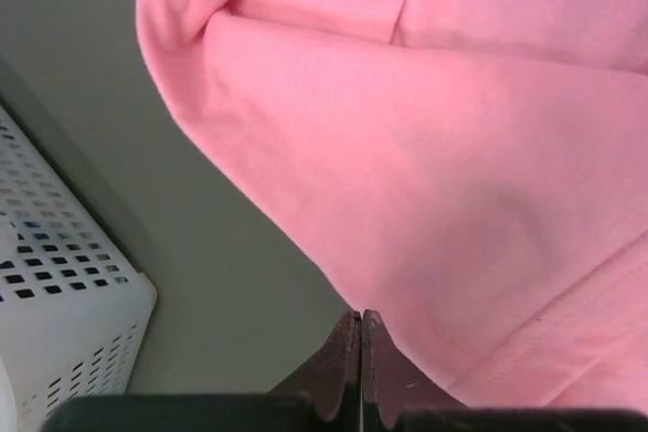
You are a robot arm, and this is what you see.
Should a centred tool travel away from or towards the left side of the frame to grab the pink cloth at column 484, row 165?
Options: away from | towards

away from

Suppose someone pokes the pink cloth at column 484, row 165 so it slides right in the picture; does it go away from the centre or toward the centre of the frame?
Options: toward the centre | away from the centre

away from the centre

